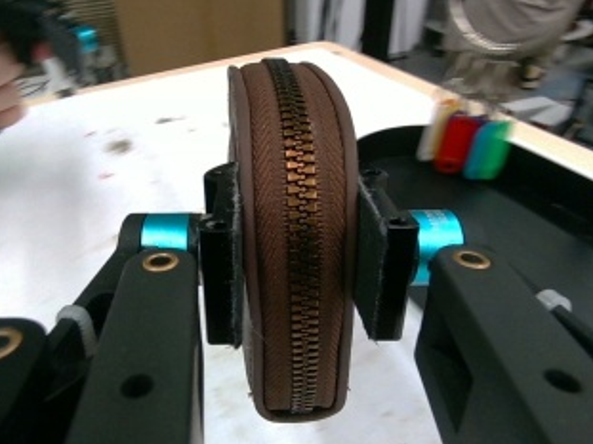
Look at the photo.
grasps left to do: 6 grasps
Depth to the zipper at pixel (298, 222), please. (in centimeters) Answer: 9.1
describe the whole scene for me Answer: Two black gripper jaws are clamped on a brown case with a brass-coloured zipper, above a white tabletop with some smudges. To the right there's a black tray or pan-like object with a few colourful tags near its edge. The background is blurry, with what looks like part of a hand at the far left.
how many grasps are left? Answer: There are 6 grasps left.
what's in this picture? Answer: A black gripper is holding a brown zippered case upright over a white work surface.
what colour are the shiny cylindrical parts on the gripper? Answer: They're bright blue.
